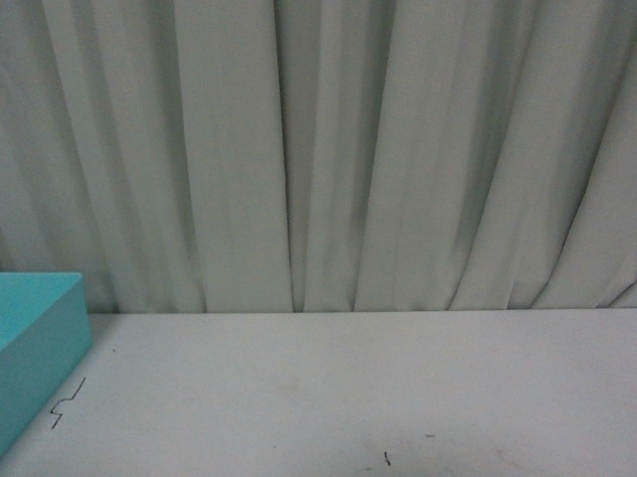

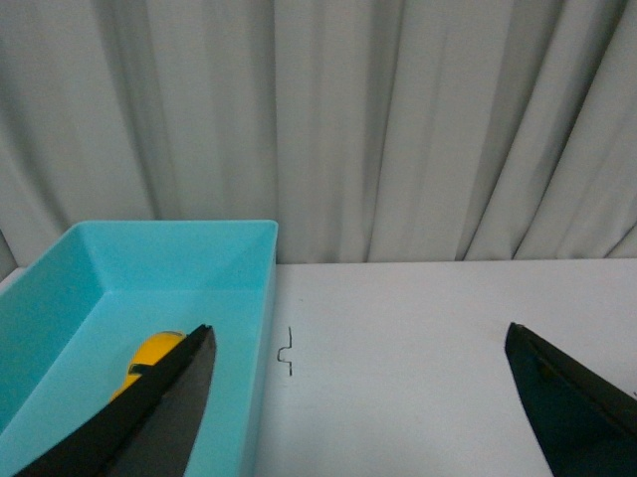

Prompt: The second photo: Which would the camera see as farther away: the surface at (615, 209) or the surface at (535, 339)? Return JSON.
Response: {"estimate": "surface at (615, 209)"}

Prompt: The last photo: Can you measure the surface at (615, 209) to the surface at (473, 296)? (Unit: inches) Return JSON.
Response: {"estimate_in": 9.0}

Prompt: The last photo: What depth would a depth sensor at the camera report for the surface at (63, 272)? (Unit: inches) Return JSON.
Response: {"estimate_in": 17.0}

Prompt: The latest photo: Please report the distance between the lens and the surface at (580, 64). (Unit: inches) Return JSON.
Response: {"estimate_in": 16.9}

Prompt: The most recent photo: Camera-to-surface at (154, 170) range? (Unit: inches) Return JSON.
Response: {"estimate_in": 18.5}

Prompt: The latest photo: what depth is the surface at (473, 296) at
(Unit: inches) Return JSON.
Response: {"estimate_in": 20.2}

